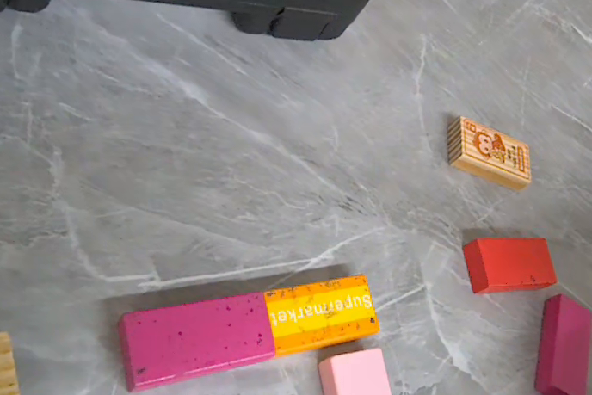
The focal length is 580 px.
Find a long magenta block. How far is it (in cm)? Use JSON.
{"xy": [201, 338], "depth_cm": 24.3}
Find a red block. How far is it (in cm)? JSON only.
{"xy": [505, 262], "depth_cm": 35.4}
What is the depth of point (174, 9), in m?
0.310
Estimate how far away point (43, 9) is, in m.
0.263
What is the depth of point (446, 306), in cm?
33.7
